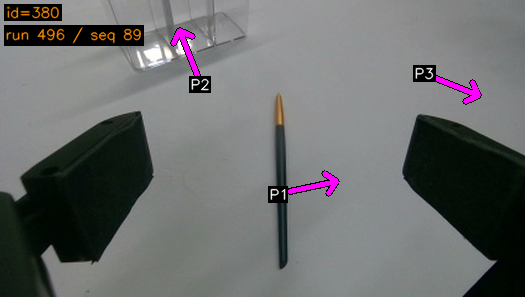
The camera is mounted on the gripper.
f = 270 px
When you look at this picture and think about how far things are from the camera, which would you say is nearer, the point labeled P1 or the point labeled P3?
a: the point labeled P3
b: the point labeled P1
b
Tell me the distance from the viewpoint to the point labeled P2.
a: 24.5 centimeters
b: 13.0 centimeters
a
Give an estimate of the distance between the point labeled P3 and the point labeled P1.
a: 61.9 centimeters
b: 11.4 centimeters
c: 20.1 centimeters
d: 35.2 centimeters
c
